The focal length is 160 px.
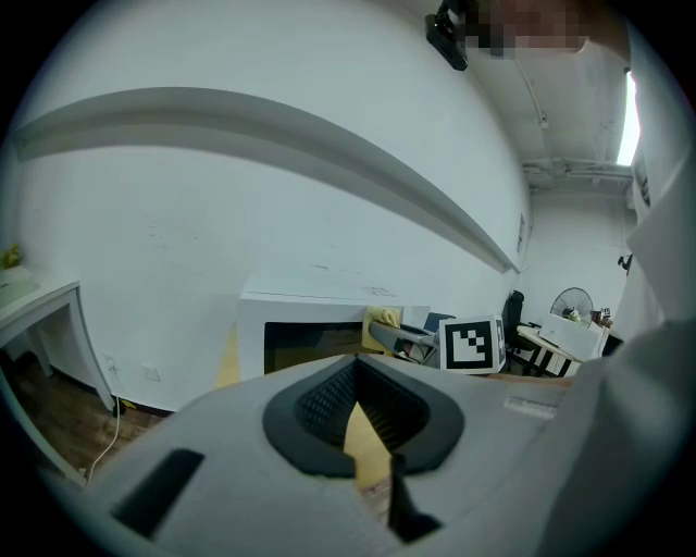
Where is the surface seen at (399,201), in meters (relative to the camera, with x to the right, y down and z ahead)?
(0.258, -0.397, 0.812)

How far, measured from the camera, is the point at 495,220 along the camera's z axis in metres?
1.090

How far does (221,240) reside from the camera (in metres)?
0.498

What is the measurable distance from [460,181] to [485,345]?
1011 millimetres

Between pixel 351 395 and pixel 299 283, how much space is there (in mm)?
291

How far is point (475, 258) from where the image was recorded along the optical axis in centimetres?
133.5

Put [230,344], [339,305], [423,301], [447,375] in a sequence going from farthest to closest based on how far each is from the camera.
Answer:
1. [423,301]
2. [230,344]
3. [339,305]
4. [447,375]

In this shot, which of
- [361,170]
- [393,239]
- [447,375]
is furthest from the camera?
[393,239]

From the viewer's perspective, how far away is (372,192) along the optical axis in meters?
0.730

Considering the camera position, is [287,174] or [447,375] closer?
[447,375]

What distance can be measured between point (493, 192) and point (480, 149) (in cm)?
36.6

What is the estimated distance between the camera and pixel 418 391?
6.3 cm

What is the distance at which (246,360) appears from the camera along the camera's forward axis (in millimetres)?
230

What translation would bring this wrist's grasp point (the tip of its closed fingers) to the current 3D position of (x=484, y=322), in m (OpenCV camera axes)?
(0.135, -0.004, 0.034)

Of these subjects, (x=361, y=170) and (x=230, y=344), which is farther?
(x=361, y=170)

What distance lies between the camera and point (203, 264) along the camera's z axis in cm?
48.3

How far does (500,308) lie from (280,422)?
3.305 meters

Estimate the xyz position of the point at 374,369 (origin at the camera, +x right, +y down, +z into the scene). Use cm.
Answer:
(1.4, 5.5, 8.8)

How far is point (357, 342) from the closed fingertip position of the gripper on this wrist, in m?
0.237

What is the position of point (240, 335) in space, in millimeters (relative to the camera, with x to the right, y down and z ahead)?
(-171, 92, 218)

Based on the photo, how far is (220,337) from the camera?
55.1 cm

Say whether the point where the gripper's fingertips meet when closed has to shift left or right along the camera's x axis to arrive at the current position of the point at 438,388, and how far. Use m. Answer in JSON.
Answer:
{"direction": "right", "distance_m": 0.033}

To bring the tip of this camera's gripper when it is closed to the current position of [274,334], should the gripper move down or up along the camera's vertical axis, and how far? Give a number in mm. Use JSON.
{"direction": "down", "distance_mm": 42}

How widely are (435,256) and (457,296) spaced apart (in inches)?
21.49

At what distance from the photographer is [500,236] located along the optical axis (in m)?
1.210

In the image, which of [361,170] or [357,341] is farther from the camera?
[361,170]

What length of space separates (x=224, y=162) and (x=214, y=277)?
43.0 cm
